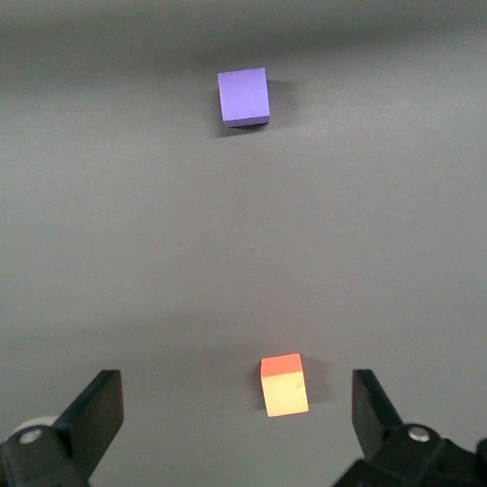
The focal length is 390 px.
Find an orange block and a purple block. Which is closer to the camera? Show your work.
Orange block: at (284, 386), depth ≈ 57.0 cm
Purple block: at (242, 96), depth ≈ 51.2 cm
Depths: 51.2 < 57.0
Closer: purple block
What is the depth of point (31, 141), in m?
0.578
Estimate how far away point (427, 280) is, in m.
0.596
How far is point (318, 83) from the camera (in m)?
0.556
